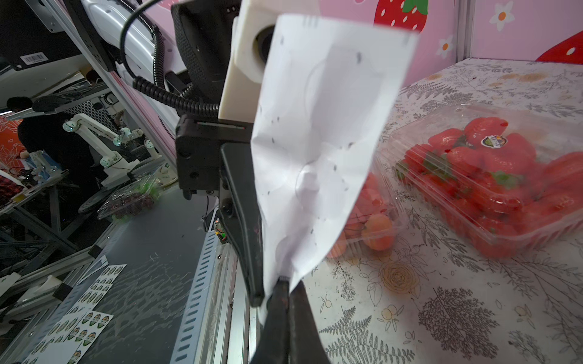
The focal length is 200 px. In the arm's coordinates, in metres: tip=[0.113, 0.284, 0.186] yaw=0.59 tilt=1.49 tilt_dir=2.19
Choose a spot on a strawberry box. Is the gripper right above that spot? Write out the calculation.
Strawberry box: at (490, 163)
Spot straight below the gripper: (289, 294)
Error right in the image ≈ 0.216 m
Error up in the image ≈ 0.159 m
Image right, in the arm's axes = (cos(yaw), sin(yaw)) = (cos(0.59), sin(0.59)) = (0.831, 0.556)
Image up, in the arm's axes = (-sin(yaw), cos(yaw)) = (-0.556, 0.831)
Move = error right × image right + error up × image up = 0.216 × (0.831, 0.556) + 0.159 × (-0.556, 0.831) = (0.091, 0.252) m
Target = tip + move = (0.113, 0.284) + (0.091, 0.252) = (0.204, 0.536) m
Distance to move = √(0.091² + 0.252²) = 0.268 m
Lined up (within 0.02 m)? 0.268 ≥ 0.02, so no
